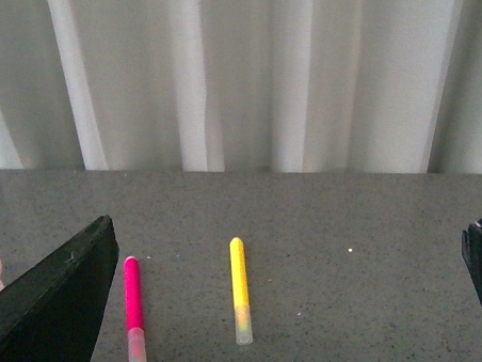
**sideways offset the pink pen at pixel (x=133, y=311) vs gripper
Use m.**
Roughly 0.123 m left.

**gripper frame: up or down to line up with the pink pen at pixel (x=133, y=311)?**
Go down.

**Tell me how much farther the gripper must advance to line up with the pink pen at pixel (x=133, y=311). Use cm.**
Approximately 19.9 cm.

